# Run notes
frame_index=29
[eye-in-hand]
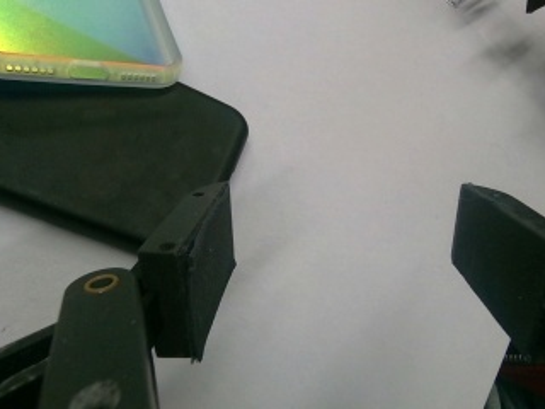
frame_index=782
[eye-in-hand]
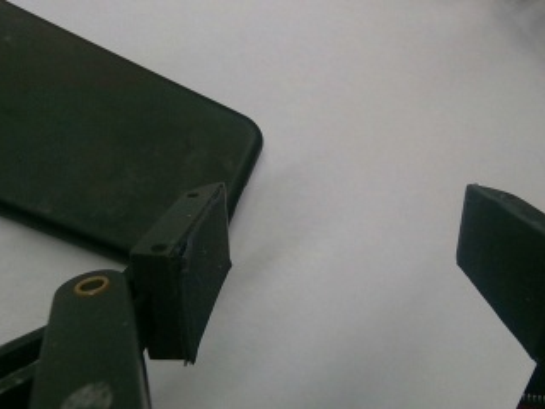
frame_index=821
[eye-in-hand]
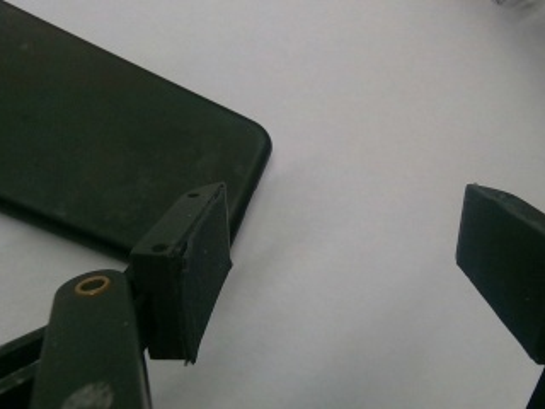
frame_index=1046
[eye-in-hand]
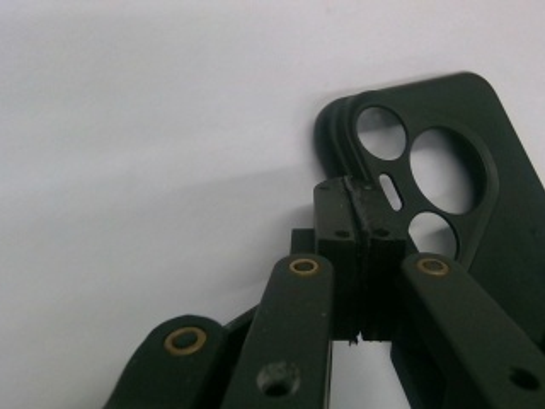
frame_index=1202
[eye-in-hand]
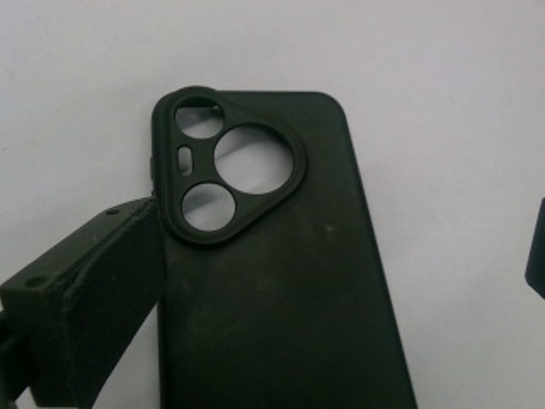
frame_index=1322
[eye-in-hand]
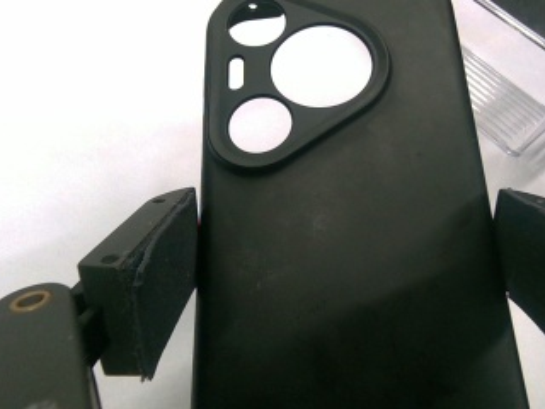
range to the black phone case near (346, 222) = 9.2 centimetres
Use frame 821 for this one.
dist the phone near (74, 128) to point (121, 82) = 2.8 centimetres
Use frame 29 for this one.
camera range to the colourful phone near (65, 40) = 15.3 centimetres
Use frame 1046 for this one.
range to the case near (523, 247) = 12.1 centimetres
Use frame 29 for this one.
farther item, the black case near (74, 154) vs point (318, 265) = point (318, 265)
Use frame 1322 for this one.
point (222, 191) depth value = 10.0 centimetres
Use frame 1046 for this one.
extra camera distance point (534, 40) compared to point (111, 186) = 6.6 centimetres
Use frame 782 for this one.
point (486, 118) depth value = 23.3 centimetres
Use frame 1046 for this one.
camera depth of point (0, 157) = 9.6 centimetres
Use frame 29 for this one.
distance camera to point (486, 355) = 17.1 centimetres
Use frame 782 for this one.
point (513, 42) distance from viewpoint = 28.2 centimetres
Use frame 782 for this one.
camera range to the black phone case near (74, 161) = 13.7 centimetres
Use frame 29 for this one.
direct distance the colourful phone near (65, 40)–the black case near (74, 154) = 5.1 centimetres
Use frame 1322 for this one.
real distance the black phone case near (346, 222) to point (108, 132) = 16.7 centimetres
